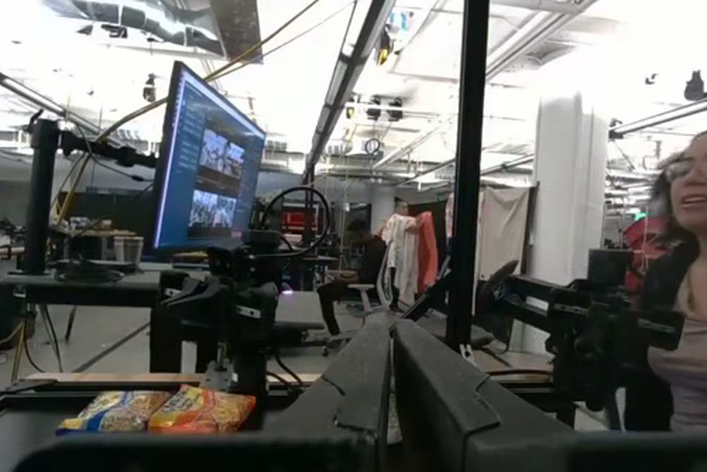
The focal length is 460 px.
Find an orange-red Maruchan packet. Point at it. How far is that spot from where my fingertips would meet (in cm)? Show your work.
Where the fingertips would meet: pixel (392, 338), depth ≈ 11.0 cm
Orange-red Maruchan packet: pixel (202, 411), depth ≈ 63.4 cm
Forward = object depth - fingertip depth = 63.4 - 11.0 = 52.4 cm
Right of the fingertips ≈ -21.5 cm
Down from the fingertips ≈ 19.4 cm
Straight-line distance = √(forward² + right² + down²) = √(52.4² + (-21.5)² + 19.4²) = 59.9 cm
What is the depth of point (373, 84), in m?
5.258
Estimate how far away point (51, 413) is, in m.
0.668
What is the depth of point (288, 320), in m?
1.156
